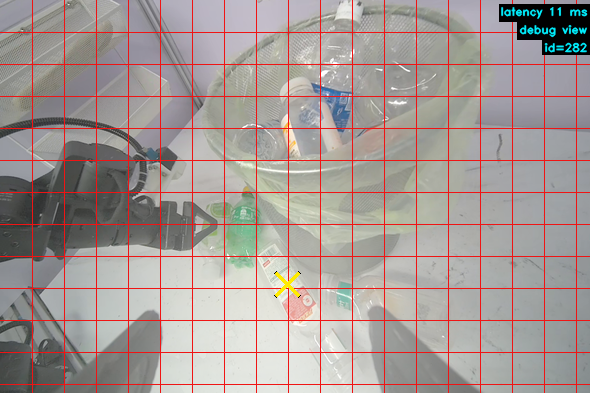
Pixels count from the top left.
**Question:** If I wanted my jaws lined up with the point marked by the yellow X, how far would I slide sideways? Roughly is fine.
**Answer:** Right 4 cm

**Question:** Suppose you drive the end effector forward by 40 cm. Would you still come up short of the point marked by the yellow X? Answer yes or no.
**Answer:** No

